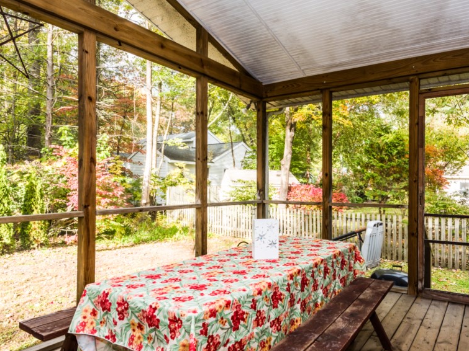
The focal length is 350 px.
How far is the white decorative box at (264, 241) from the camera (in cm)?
223.4
